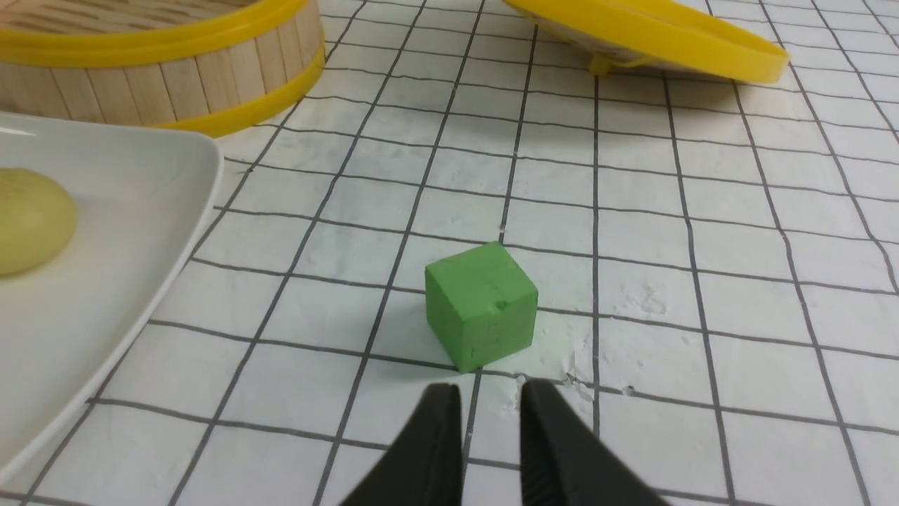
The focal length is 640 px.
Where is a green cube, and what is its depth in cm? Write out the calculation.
Pixel: (479, 287)
Edge pixels: (460, 253), (504, 356)
Span in the image = √((504 − 460)² + (356 − 253)²) = 112 px
Physical span ≈ 4.7 cm
Distance = focal length × physical span ÷ span in the image = 640 × 4.7 ÷ 112 = 26.9 cm
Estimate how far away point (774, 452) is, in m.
0.243
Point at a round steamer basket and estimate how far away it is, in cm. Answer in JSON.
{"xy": [198, 65], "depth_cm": 35.3}
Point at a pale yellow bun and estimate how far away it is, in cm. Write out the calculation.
Pixel: (38, 211)
Edge pixels: (38, 173), (38, 265)
Span in the image = 265 − 173 = 92 px
Physical span ≈ 4.2 cm
Distance = focal length × physical span ÷ span in the image = 640 × 4.2 ÷ 92 = 29.2 cm
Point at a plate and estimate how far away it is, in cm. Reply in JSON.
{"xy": [138, 174], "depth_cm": 33.8}
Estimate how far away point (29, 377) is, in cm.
24.9
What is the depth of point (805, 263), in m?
0.320
